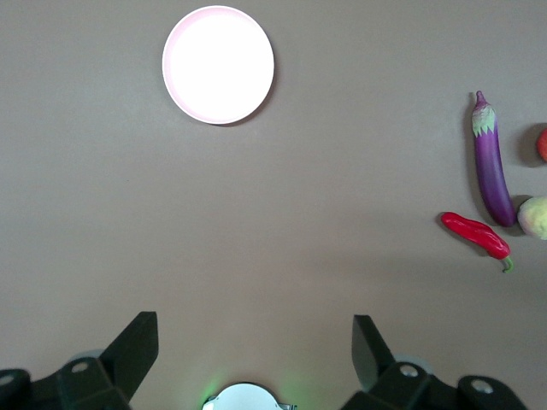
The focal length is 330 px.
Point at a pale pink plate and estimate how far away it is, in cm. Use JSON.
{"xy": [217, 51], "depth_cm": 59.4}
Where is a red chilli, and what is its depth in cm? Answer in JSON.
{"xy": [477, 232], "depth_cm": 60.6}
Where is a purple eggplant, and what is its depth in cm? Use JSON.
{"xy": [494, 192], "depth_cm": 59.6}
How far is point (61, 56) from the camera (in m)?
0.617
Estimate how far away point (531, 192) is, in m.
0.618
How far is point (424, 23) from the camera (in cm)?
57.8
